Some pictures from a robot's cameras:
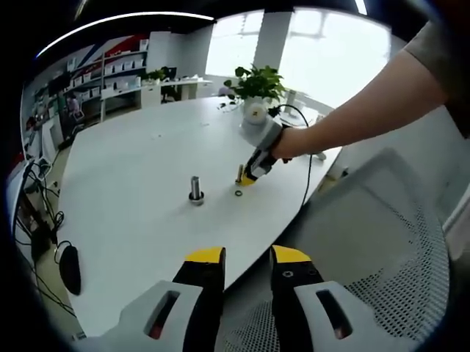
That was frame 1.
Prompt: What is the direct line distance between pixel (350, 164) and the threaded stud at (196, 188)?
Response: Looks like 2311 mm.

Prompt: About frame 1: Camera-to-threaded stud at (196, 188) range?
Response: Roughly 315 mm.

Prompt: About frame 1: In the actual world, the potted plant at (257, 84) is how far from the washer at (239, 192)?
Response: Around 838 mm.

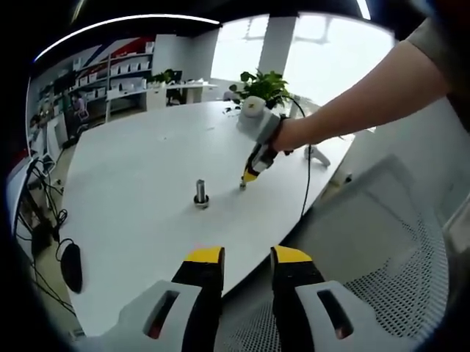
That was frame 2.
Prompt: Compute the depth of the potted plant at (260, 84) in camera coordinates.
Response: Around 907 mm.

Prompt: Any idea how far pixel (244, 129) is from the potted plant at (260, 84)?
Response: Close to 837 mm.

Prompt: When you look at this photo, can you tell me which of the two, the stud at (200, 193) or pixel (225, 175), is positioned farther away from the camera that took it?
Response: Pixel (225, 175), by depth.

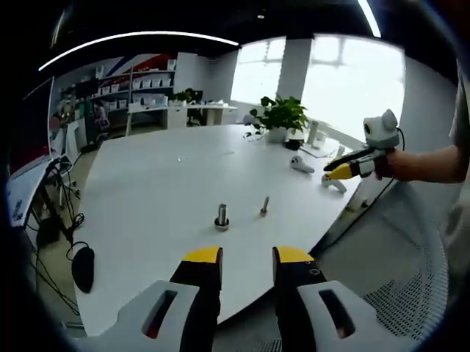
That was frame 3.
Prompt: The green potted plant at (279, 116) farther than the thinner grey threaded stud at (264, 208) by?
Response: 587 mm, approximately.

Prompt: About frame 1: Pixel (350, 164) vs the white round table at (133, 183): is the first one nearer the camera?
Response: No.

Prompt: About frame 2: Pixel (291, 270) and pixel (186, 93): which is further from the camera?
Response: Probably pixel (186, 93).

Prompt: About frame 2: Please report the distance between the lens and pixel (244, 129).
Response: The camera is 278 mm from pixel (244, 129).

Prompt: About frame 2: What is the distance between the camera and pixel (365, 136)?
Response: Looks like 1636 mm.

